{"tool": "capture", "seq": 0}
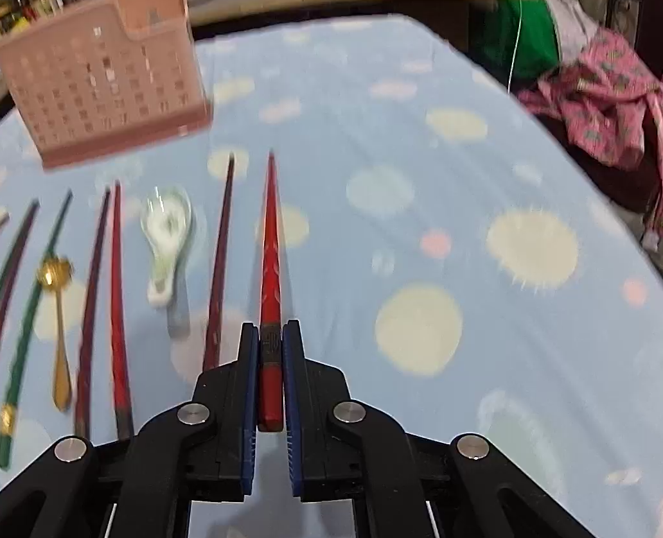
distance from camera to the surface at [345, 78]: 38.0 cm.
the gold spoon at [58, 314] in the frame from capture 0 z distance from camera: 21.3 cm.
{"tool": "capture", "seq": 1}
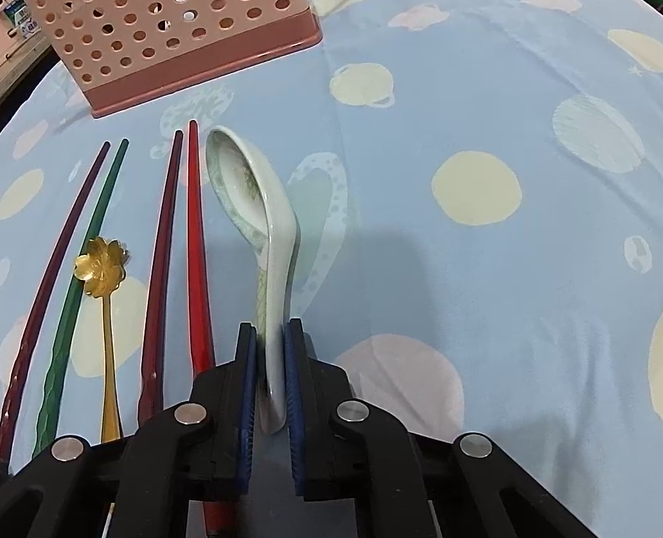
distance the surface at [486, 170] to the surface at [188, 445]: 13.6 cm.
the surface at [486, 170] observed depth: 14.4 cm.
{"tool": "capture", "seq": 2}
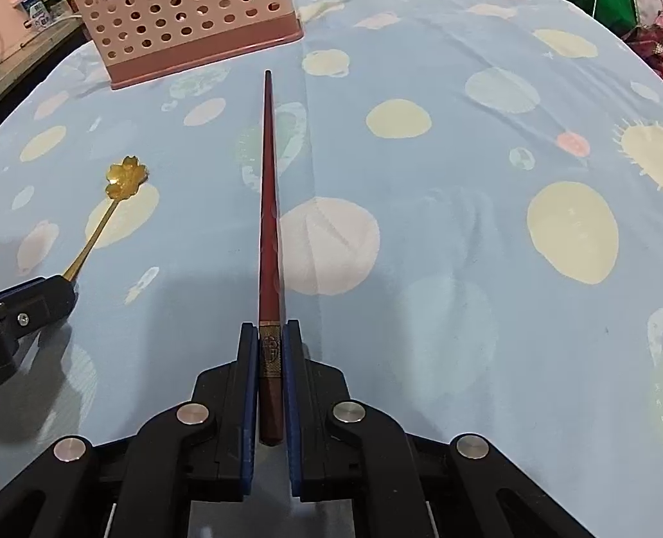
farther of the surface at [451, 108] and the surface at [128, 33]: The surface at [128, 33].
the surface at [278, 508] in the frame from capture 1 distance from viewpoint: 9.9 cm.
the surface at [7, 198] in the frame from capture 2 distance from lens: 23.2 cm.
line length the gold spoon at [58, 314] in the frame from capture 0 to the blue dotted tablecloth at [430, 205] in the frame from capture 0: 25.4 cm.
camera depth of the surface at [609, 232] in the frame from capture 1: 11.8 cm.
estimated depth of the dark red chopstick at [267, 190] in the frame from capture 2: 17.0 cm.
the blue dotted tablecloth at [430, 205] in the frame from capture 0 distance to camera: 25.2 cm.
